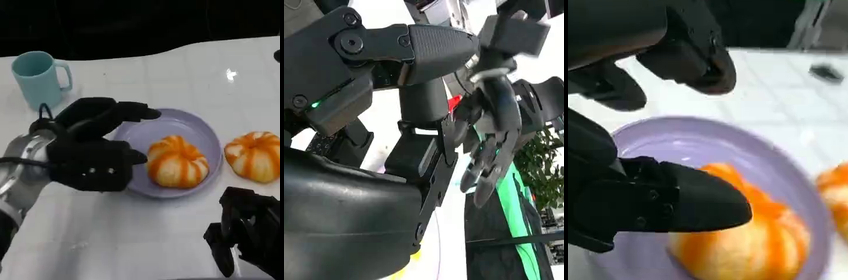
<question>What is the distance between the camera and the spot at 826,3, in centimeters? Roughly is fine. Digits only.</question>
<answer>93</answer>
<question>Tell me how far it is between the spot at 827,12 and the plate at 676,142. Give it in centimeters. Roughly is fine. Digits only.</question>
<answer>82</answer>
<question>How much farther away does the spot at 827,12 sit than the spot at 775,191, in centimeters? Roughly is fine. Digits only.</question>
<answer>65</answer>
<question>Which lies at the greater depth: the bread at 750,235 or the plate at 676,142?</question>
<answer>plate</answer>
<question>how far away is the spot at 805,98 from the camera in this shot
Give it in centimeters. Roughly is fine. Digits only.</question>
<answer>49</answer>
